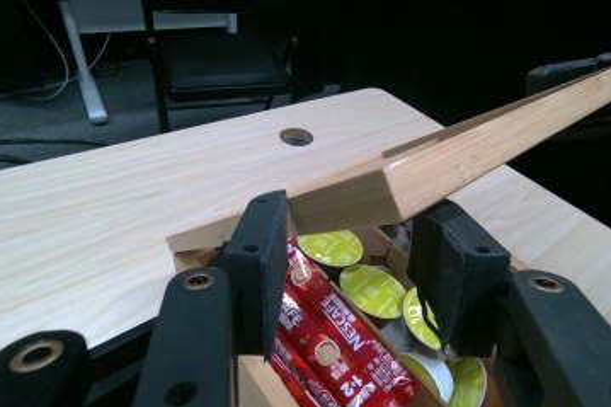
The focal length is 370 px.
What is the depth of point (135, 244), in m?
0.358
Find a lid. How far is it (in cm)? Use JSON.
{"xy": [373, 290], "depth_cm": 26.5}
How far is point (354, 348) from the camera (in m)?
0.234
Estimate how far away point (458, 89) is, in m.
1.193
